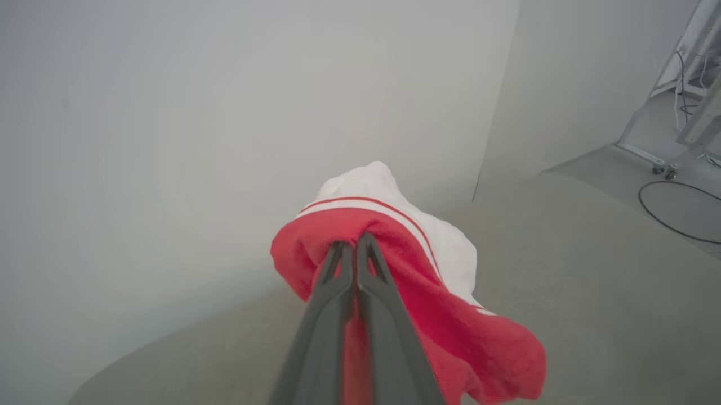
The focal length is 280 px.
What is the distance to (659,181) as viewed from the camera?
110.1 cm

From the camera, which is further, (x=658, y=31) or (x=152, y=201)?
(x=658, y=31)

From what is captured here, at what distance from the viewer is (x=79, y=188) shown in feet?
1.208

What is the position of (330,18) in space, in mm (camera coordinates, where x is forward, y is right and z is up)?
(392, -40, 252)

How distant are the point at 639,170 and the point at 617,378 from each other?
126.9cm

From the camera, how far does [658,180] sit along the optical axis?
3.628 ft

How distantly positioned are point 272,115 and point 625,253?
641 mm

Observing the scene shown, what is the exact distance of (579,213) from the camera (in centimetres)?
54.3

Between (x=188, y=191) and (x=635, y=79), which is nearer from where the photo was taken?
(x=188, y=191)

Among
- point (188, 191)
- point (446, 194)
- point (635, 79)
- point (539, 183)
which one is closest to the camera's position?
point (188, 191)

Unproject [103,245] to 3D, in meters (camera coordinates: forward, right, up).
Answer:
(0.431, -0.409, -0.082)

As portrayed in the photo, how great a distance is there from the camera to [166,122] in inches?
14.69

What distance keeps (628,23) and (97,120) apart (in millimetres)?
1237

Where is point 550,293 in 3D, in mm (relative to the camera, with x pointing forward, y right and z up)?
(419, 295, -153)

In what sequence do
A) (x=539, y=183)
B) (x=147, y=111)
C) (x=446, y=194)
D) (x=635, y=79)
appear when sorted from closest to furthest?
(x=147, y=111) → (x=539, y=183) → (x=446, y=194) → (x=635, y=79)

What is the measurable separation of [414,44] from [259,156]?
1.072ft

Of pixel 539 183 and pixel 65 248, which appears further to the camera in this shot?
pixel 539 183

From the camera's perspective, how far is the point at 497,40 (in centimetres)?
55.2

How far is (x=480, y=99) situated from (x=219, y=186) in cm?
57.5

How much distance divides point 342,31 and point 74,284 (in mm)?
601

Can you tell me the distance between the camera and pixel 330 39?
41.0 cm

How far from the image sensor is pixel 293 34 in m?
0.383

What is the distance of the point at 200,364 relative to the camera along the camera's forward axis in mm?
388
